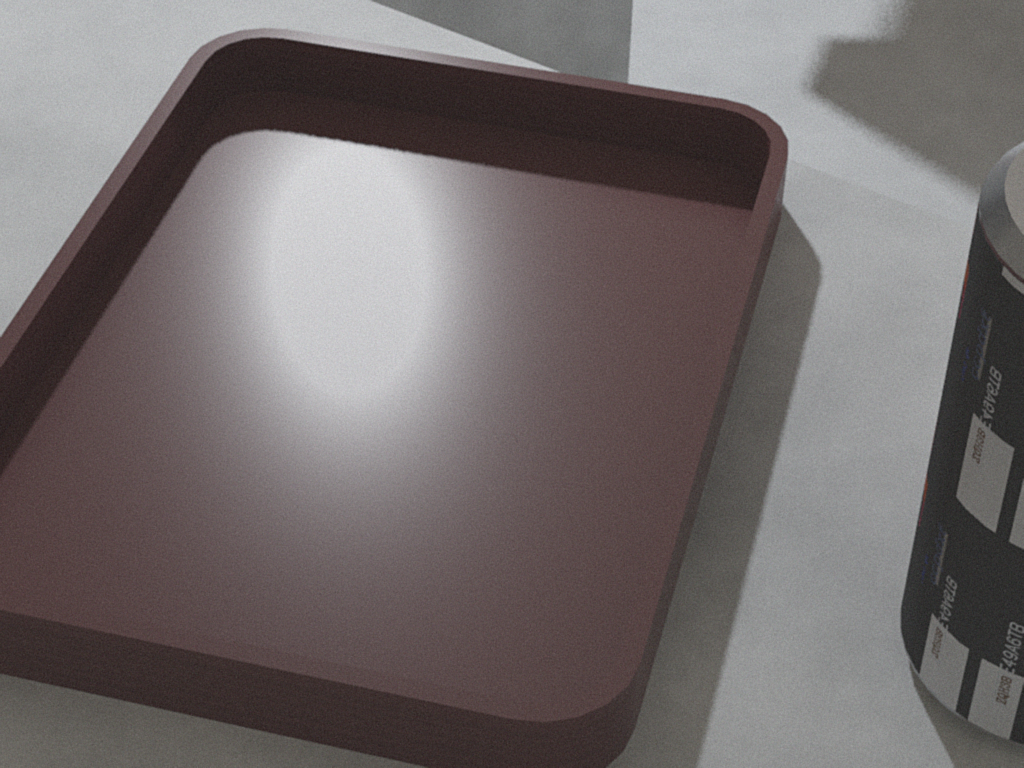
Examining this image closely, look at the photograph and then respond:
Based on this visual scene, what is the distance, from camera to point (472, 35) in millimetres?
884

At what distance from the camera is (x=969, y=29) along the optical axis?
101.3 cm

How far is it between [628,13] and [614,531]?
0.437 metres

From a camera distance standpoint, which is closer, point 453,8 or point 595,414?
point 595,414

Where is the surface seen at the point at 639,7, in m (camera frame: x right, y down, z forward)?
(0.059, -0.173, 1.023)

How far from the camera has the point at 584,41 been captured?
908 mm

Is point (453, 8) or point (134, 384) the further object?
point (453, 8)

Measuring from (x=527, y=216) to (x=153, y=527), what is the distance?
0.148 m

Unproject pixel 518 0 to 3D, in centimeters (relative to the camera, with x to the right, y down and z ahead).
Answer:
(0.3, -15.2, 88.2)

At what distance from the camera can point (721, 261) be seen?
58.8 centimetres

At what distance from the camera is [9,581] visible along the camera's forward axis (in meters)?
0.498

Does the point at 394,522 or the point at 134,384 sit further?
the point at 134,384

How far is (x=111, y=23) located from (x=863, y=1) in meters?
0.459

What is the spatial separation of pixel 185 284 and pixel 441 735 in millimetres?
171

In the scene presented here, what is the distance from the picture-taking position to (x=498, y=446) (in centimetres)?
53.3

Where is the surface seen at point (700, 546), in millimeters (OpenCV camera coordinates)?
(43, 37, 513)

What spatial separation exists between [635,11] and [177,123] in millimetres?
447

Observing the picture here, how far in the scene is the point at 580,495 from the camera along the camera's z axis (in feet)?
1.710

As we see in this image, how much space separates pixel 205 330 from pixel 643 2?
0.509 meters

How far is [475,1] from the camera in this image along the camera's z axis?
2.867 ft

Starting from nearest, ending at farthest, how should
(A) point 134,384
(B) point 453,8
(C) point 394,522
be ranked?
(C) point 394,522 < (A) point 134,384 < (B) point 453,8

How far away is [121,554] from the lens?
1.655ft

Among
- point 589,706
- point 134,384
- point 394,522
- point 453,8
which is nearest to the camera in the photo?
point 589,706
